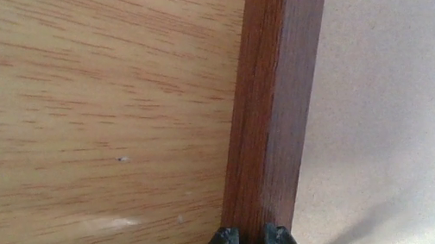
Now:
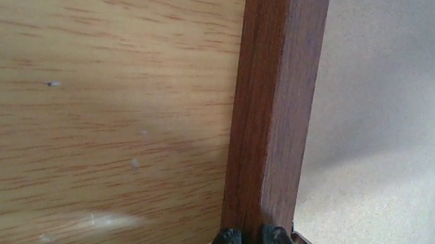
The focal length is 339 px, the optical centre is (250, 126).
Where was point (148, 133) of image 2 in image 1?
[191, 193]
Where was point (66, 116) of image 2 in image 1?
[130, 184]
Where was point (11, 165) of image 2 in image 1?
[87, 226]
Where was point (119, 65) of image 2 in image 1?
[171, 140]
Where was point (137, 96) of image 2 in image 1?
[184, 163]
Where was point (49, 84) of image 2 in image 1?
[119, 159]
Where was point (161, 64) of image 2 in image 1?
[204, 136]
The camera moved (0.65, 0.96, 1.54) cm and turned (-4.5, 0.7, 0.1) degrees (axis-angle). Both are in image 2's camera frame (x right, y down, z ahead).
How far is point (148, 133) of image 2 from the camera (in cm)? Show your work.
In image 1: (191, 193)
Lens distortion: small
With the camera's turn undone = (191, 193) rotated by (4.5, -0.7, -0.1) degrees = (188, 166)
Disparity in x = 188 − 148 = 40 px
Pixels from centre = 188 − 250 = -62 px
Depth = (focal length × move right − pixels from centre × move ahead) / disparity = (339 × 0.65 − (-62) × 1.54) / 40 = (220.35 − (-95.48)) / 40 = 315.83 / 40 = 7.9 cm
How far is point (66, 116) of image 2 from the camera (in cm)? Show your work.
In image 1: (130, 184)
Lens distortion: small
With the camera's turn undone = (130, 184) rotated by (4.5, -0.7, -0.1) degrees = (127, 157)
Disparity in x = 127 − 66 = 61 px
Pixels from centre = 127 − 250 = -123 px
Depth = (focal length × move right − pixels from centre × move ahead) / disparity = (339 × 0.65 − (-123) × 1.54) / 61 = (220.35 − (-189.42)) / 61 = 409.77 / 61 = 6.7 cm
